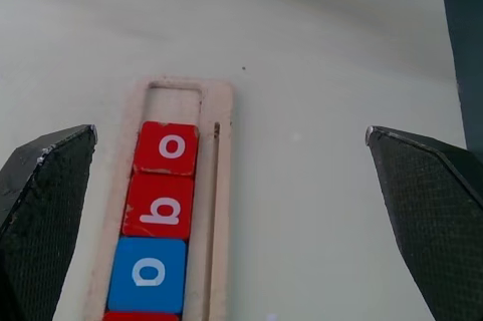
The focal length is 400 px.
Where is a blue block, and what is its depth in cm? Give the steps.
Pixel: (149, 269)
Endpoints: (145, 311), (149, 237)
Size in the image = √((149 - 145)² + (311 - 237)²) = 74 px
Actual size ≈ 3.0 cm
Distance = focal length × actual size / size in the image = 400 × 3.0 / 74 = 16.2 cm
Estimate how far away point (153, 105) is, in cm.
23.4
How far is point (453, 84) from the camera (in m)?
0.254
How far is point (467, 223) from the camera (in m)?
0.066
